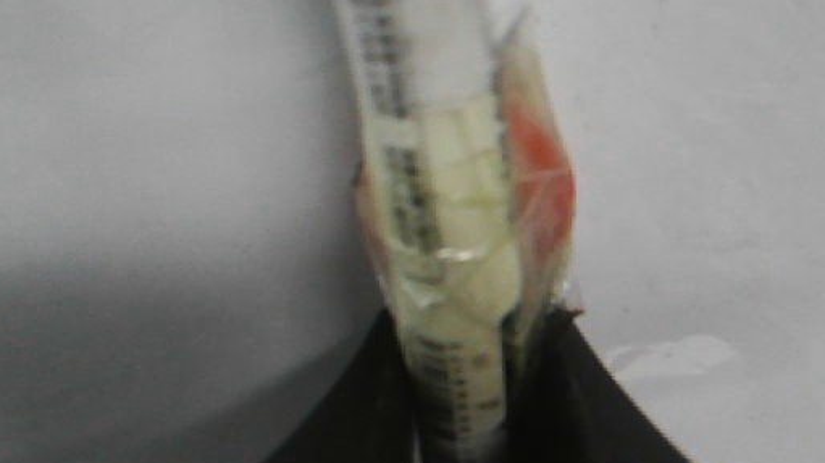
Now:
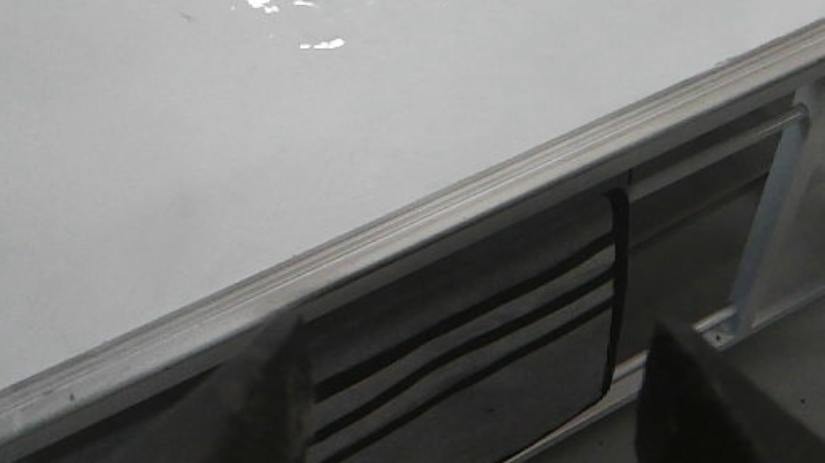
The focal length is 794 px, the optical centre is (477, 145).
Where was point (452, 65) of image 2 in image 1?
out of view
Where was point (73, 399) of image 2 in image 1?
out of view
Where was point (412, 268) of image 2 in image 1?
out of view
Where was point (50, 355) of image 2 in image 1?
out of view
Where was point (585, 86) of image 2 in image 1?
out of view
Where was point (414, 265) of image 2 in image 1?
out of view
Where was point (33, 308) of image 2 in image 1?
out of view
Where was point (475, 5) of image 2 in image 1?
out of view
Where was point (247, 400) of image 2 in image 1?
on the gripper
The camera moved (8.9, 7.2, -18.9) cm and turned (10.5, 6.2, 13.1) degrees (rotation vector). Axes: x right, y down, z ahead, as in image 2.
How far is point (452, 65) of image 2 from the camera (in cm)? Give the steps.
Match in image 1: out of view, so can't triangulate
Depth ~ 33.2 cm
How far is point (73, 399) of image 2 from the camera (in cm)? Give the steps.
Match in image 1: out of view, so can't triangulate
Depth ~ 30.1 cm
